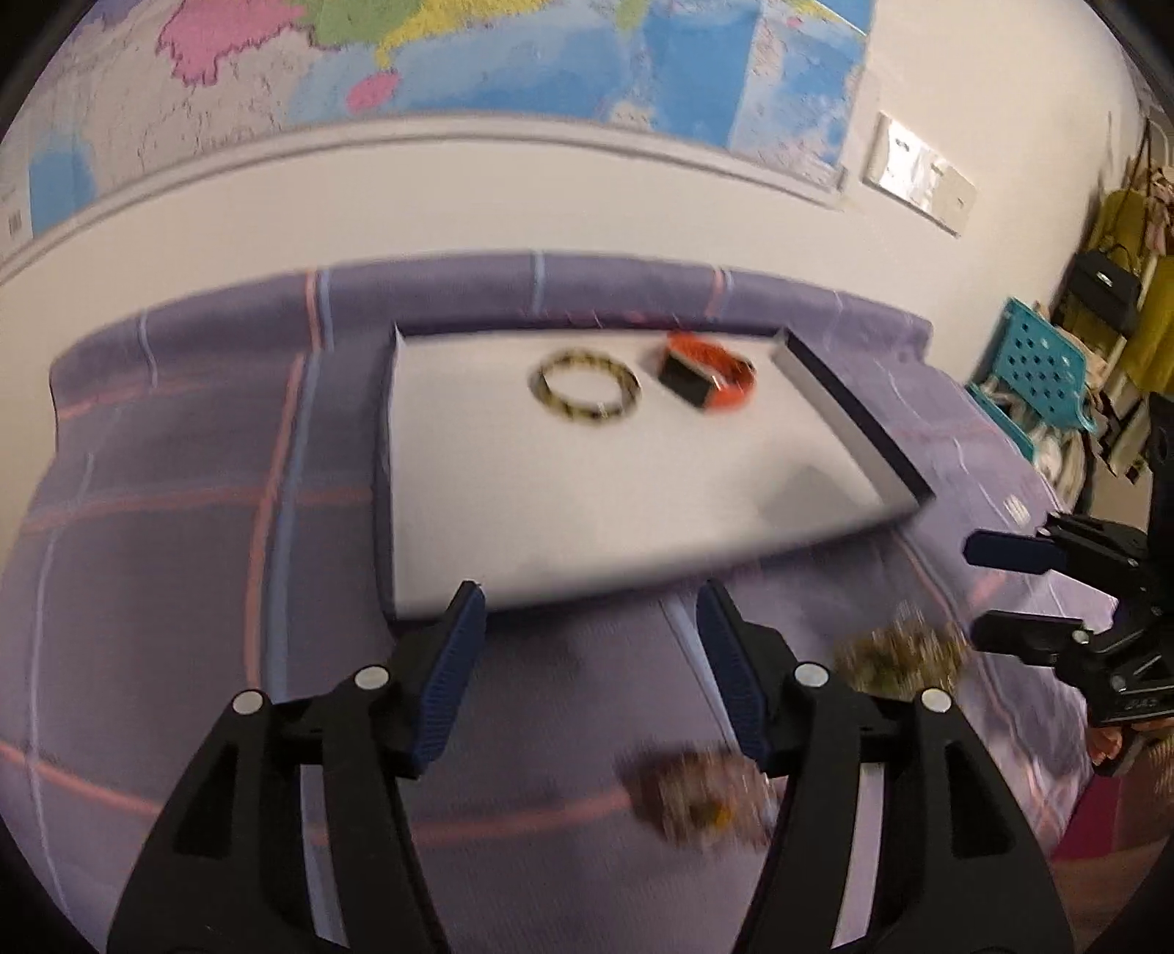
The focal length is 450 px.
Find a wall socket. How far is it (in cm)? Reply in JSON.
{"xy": [907, 170], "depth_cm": 32.5}
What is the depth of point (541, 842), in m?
0.109
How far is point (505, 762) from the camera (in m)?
0.127
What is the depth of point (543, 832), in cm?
11.1
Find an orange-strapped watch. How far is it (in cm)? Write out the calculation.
Pixel: (698, 369)
Endpoints: (664, 354), (748, 397)
Span in pixels = √((748 - 664)² + (397 - 354)²) = 94 px
Physical span ≈ 6.1 cm
Distance = focal length × physical span / span in pixels = 450 × 6.1 / 94 = 29.2 cm
